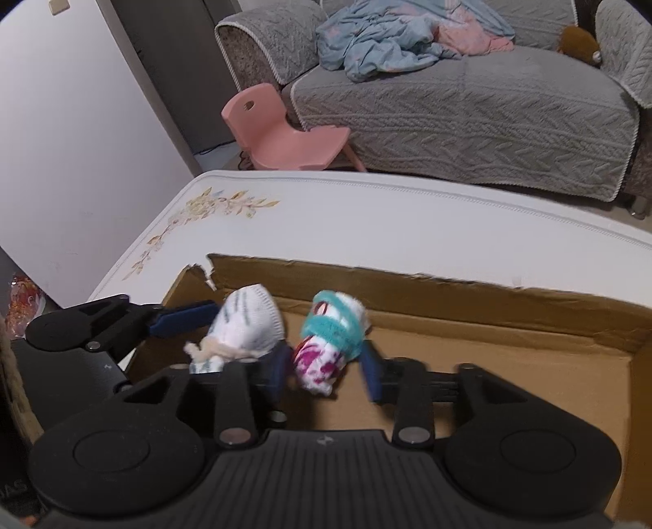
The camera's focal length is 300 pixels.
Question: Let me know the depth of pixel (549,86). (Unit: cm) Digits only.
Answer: 52.6

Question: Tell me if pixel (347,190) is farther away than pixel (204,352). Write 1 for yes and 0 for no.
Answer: 1

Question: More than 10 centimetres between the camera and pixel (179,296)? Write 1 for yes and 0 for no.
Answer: 1

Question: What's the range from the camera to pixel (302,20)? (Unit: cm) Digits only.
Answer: 92.5

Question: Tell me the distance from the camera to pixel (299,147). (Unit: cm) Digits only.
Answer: 96.1

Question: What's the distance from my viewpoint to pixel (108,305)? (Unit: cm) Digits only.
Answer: 15.7

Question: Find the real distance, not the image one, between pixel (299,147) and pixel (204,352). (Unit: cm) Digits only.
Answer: 93.8

